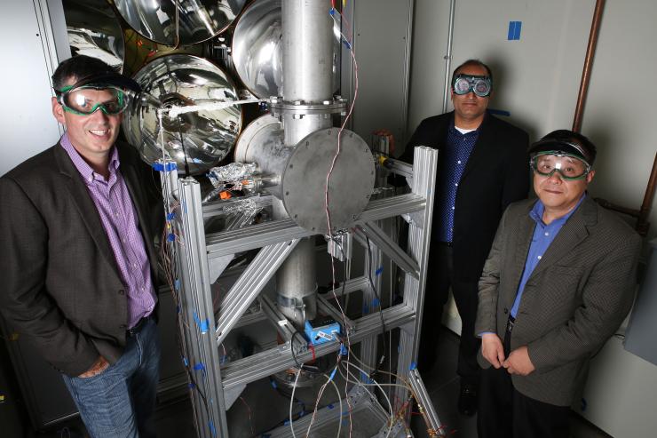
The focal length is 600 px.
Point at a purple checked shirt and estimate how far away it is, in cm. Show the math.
Pixel: (120, 230)
Edges: (65, 132), (148, 314)
Apparent size = √((148 − 65)² + (314 − 132)²) = 200 px
Real size ≈ 58.2 cm
Depth = focal length × real size ÷ apparent size = 600 × 58.2 ÷ 200 = 174.6 cm
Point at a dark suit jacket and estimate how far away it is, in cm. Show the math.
Pixel: (558, 294)
Edges: (528, 395), (589, 196)
Apparent size = √((589 − 528)² + (395 − 196)²) = 208 px
Real size ≈ 61.3 cm
Depth = focal length × real size ÷ apparent size = 600 × 61.3 ÷ 208 = 176.8 cm
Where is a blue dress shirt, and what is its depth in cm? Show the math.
Pixel: (540, 244)
Edges: (511, 315), (584, 194)
Apparent size = √((584 − 511)² + (315 − 194)²) = 141 px
Real size ≈ 43.4 cm
Depth = focal length × real size ÷ apparent size = 600 × 43.4 ÷ 141 = 184.7 cm
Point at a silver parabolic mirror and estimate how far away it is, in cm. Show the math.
Pixel: (186, 127)
Edges: (157, 58), (209, 167)
Apparent size = √((209 − 157)² + (167 − 58)²) = 121 px
Real size ≈ 46.2 cm
Depth = focal length × real size ÷ apparent size = 600 × 46.2 ÷ 121 = 229.1 cm
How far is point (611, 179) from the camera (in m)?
2.236
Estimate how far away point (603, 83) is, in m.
2.205
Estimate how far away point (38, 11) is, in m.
1.899
